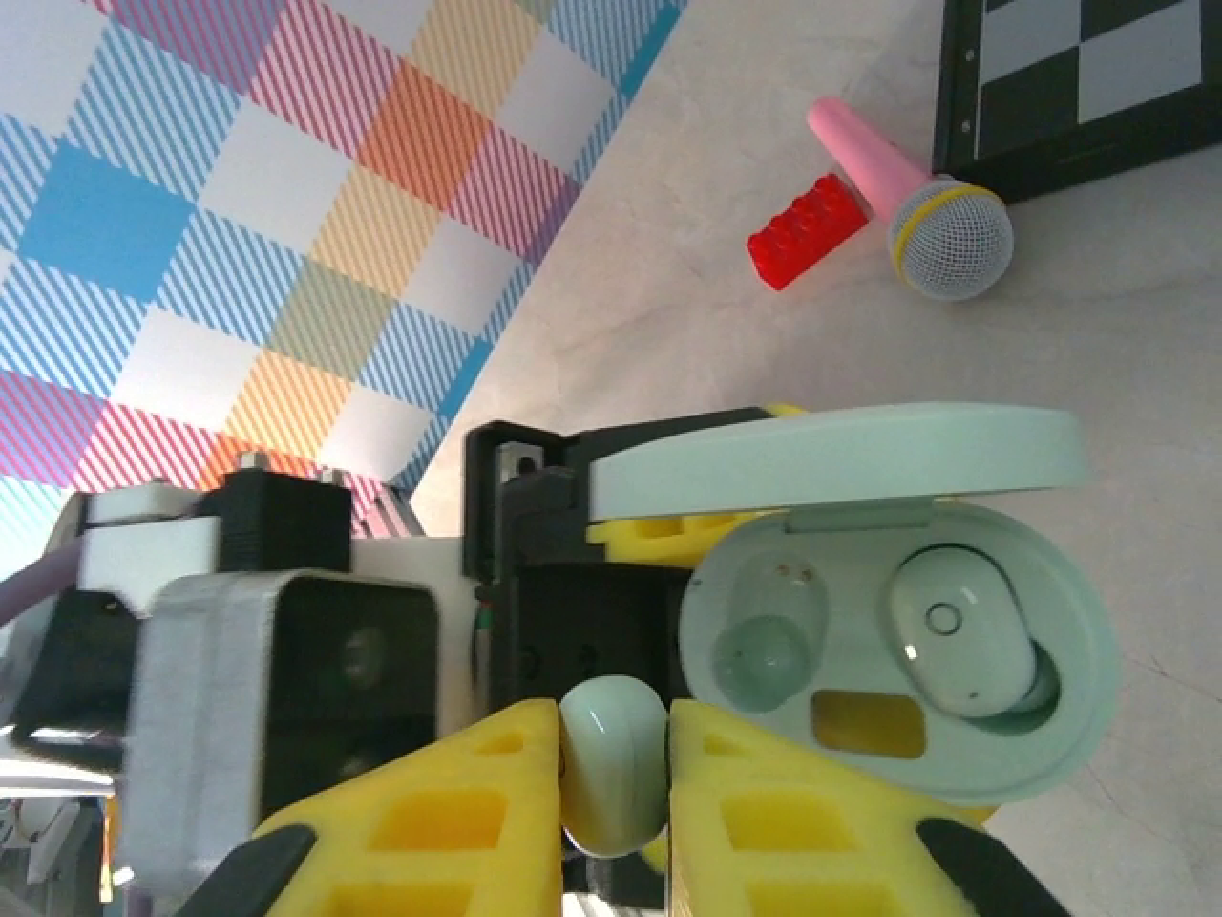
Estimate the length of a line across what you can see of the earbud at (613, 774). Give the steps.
Real size: about 2.0 cm
Endpoints: (613, 677), (613, 856)
Size in pixels = 856 - 677 = 179 px
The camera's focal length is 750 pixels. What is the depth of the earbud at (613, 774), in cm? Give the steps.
Depth = focal length * real size / size in pixels = 750 * 2.0 / 179 = 8.4 cm
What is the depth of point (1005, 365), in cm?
33.9
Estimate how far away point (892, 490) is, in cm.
7.4
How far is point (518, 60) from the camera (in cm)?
62.8
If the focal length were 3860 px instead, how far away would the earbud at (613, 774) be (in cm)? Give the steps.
Depth = focal length * real size / size in pixels = 3860 * 2.0 / 179 = 43.1 cm
